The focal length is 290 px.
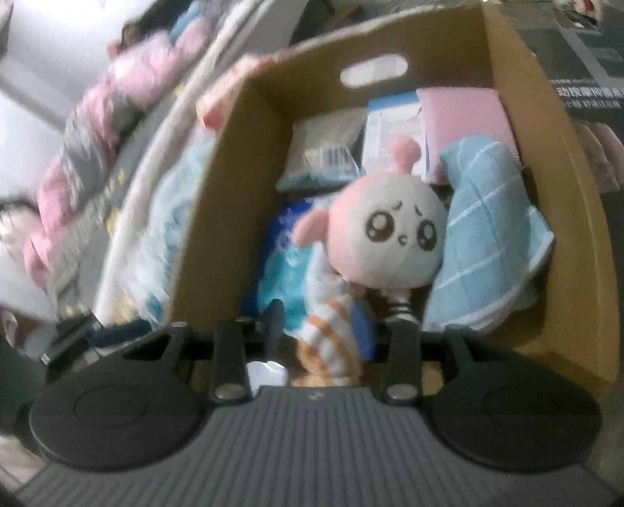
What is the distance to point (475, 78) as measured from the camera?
0.809 feet

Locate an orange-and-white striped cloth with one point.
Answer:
[331, 335]

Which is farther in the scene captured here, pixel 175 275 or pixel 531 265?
pixel 175 275

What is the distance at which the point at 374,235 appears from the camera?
0.193 metres

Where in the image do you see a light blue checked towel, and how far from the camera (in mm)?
(491,230), 150 mm

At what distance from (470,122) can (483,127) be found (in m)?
0.014

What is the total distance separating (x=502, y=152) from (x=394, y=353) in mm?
172

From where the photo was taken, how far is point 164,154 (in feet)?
1.887

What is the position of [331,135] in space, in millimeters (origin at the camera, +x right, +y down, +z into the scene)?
(18, -118, 314)

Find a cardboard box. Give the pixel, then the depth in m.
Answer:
(553, 128), 0.117 m

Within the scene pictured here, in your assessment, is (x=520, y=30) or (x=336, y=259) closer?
(x=336, y=259)

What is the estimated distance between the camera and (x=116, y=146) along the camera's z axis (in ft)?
3.244

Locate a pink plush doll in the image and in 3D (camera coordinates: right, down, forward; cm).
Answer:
[386,234], at (4.7, -0.4, 19.1)

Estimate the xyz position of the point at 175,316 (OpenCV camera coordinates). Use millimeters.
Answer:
(-120, 66, 225)

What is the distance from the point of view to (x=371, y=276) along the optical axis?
20.3 cm

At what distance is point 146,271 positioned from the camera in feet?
0.946

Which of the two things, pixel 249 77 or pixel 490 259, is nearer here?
pixel 490 259

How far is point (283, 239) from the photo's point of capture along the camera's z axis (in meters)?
0.284

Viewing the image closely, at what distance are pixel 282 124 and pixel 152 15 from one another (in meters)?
2.240

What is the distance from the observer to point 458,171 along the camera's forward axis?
177mm

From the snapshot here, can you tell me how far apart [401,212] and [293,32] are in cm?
132.6
